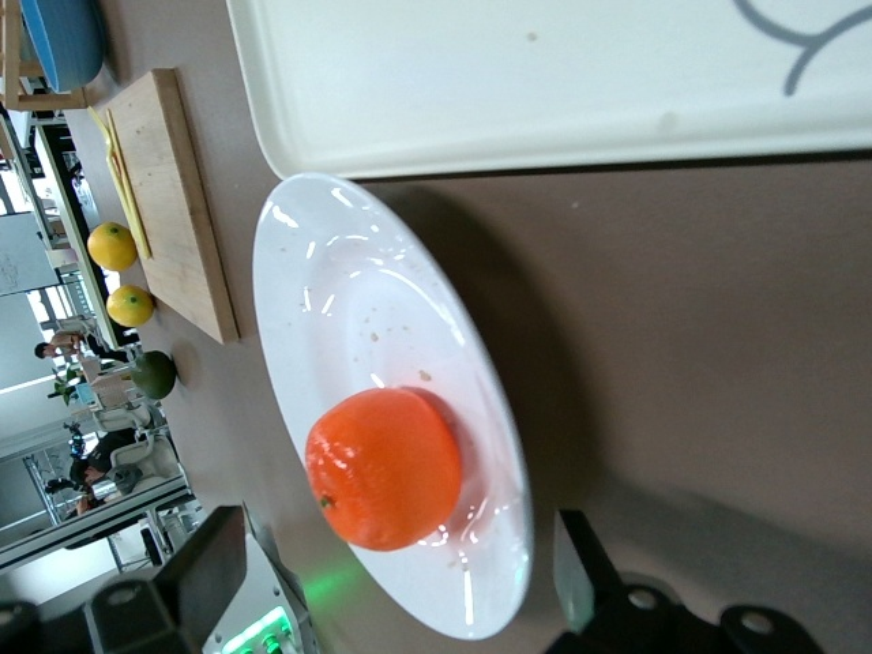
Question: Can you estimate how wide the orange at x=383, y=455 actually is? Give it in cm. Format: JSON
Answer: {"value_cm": 6.4}

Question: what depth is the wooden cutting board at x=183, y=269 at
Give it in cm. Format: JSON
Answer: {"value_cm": 53.0}

